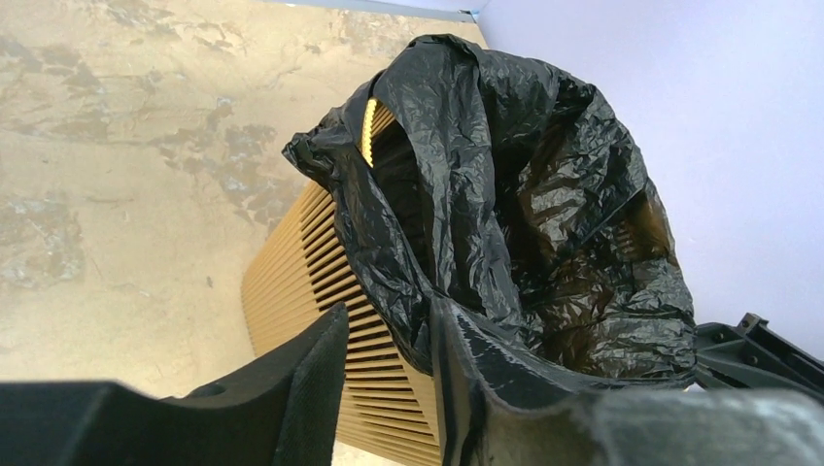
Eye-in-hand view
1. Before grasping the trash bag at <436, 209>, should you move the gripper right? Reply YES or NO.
YES
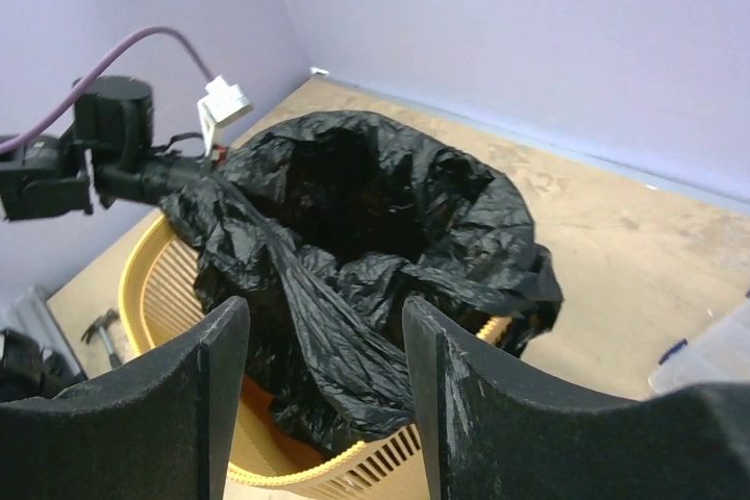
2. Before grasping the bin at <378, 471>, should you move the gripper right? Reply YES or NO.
YES
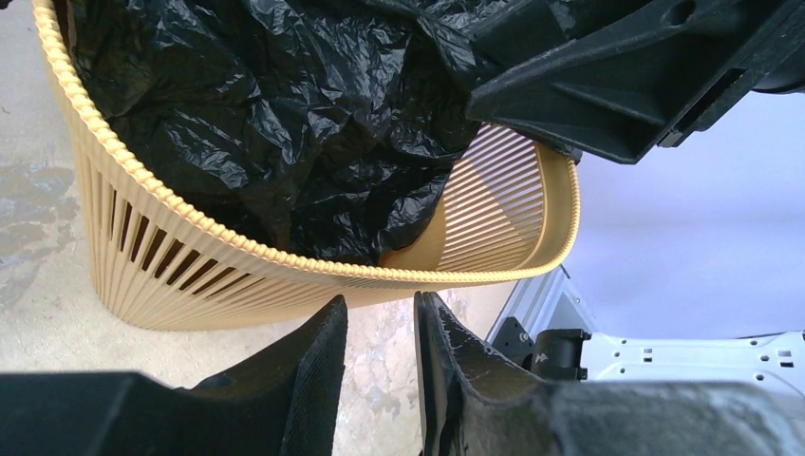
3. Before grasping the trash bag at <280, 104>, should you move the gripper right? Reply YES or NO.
NO
